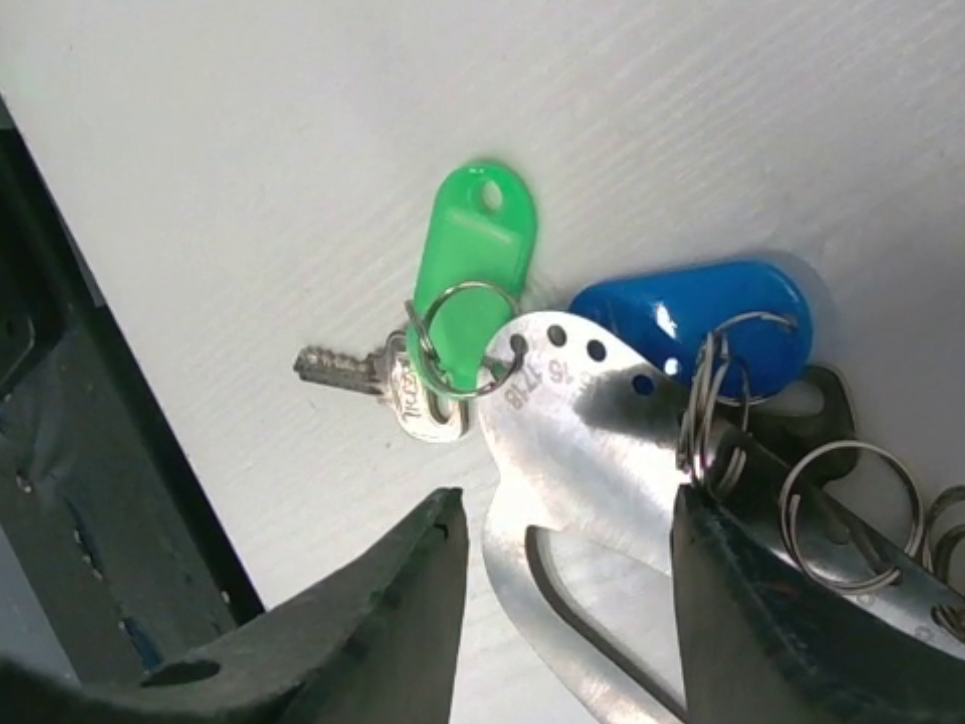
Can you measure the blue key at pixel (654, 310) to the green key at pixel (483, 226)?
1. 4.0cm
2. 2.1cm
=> 1. 4.0cm
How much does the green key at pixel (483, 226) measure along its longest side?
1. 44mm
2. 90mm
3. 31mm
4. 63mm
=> 1. 44mm
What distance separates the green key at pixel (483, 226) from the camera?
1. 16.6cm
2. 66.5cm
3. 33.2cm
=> 1. 16.6cm
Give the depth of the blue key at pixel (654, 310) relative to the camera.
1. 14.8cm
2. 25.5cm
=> 1. 14.8cm
